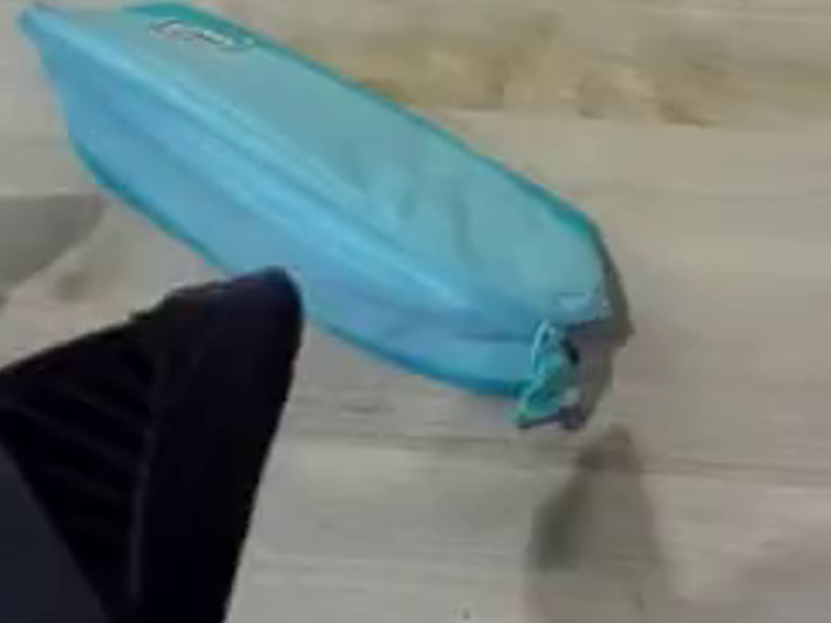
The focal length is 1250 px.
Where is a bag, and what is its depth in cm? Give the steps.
Position in the image: (311, 185)
Endpoints: (31, 39), (574, 331)
Apparent span = √((574 − 31)² + (331 − 39)²) = 617 px
Actual span ≈ 21.1 cm
Depth = focal length × actual span ÷ apparent span = 1250 × 21.1 ÷ 617 = 42.7 cm
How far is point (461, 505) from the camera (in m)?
0.455
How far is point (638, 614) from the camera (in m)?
0.439
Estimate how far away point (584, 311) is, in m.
0.412
